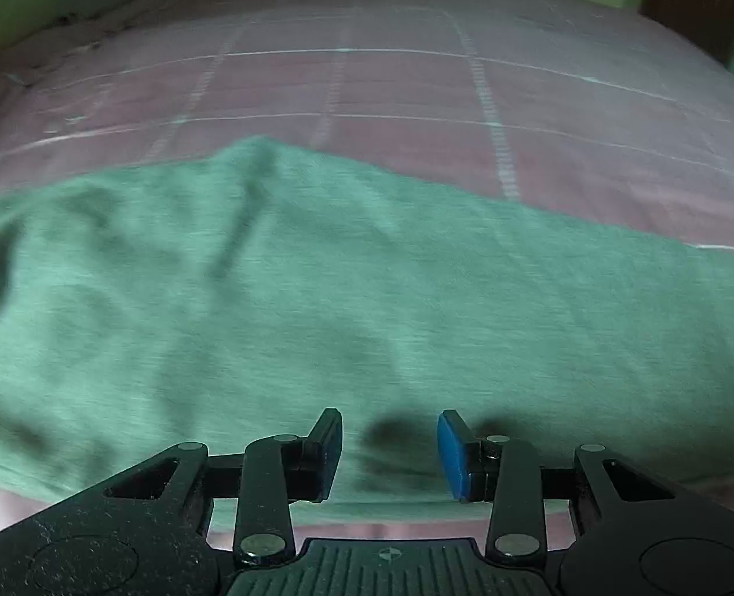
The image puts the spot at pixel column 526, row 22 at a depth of 495 mm.
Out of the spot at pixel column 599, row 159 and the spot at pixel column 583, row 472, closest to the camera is the spot at pixel column 583, row 472.
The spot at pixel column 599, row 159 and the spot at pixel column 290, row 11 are 472 mm apart.
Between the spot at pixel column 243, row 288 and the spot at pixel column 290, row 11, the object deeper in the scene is the spot at pixel column 290, row 11.
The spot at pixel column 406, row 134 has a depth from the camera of 279 mm.
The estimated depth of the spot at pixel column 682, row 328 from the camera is 177 mm.
